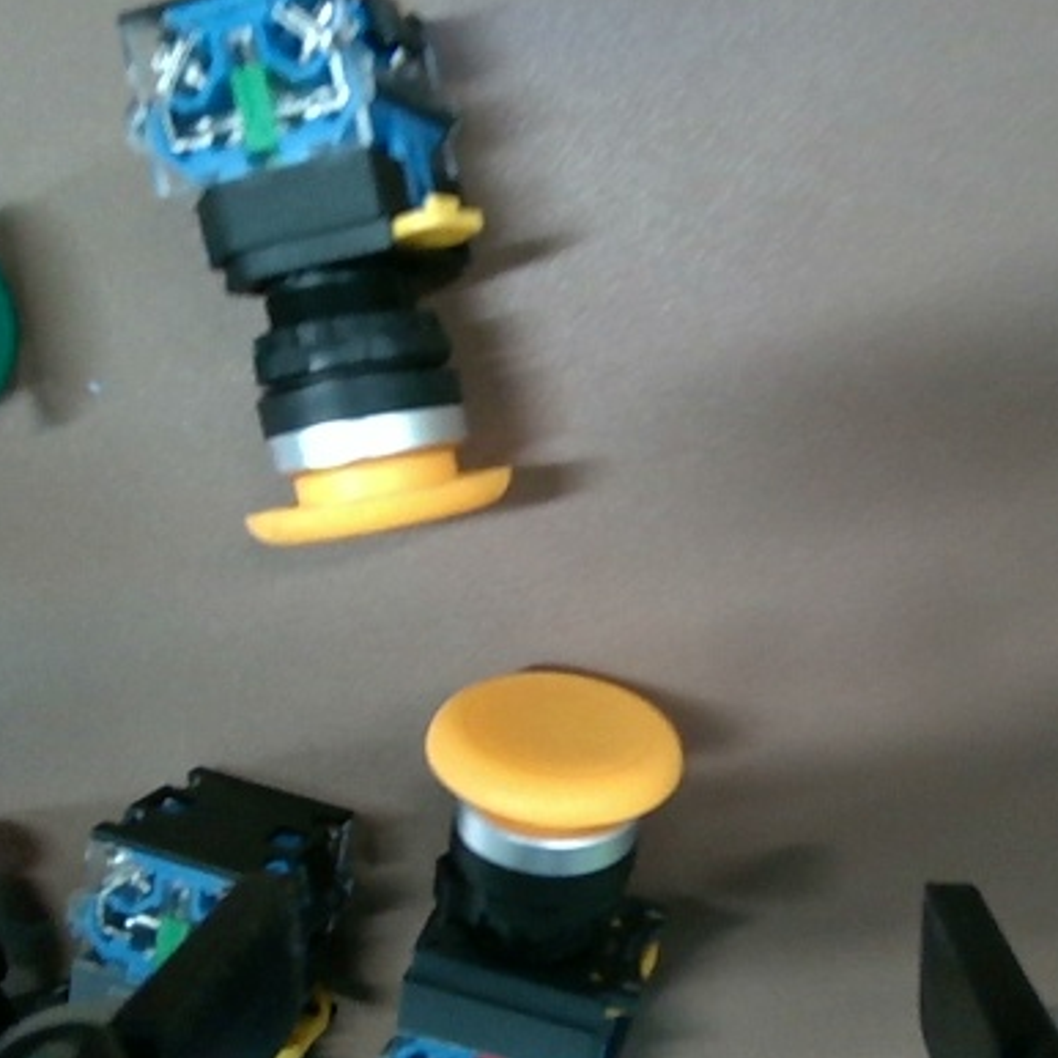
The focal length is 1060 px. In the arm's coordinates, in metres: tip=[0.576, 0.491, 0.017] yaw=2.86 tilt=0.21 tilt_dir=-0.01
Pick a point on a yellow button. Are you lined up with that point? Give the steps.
Yellow button: pixel (552, 752)
Spot straight below the gripper: (619, 902)
Error right in the picture ≈ -0.008 m
Error up in the picture ≈ 0.026 m
Picture right, in the arm's axes = (cos(yaw), sin(yaw)) = (cos(2.86), sin(2.86)) = (-0.961, 0.278)
Picture up, in the arm's axes = (-sin(yaw), cos(yaw)) = (-0.278, -0.961)
Move = error right × picture right + error up × picture up = -0.008 × (-0.961, 0.278) + 0.026 × (-0.278, -0.961) = (0.000, -0.027) m
New position = tip + move = (0.576, 0.491) + (0.000, -0.027) = (0.576, 0.464) m
Distance to move = √(0.000² + (-0.027)²) = 0.027 m
Lined up (within 0.02 m)? 0.027 ≥ 0.02, so no
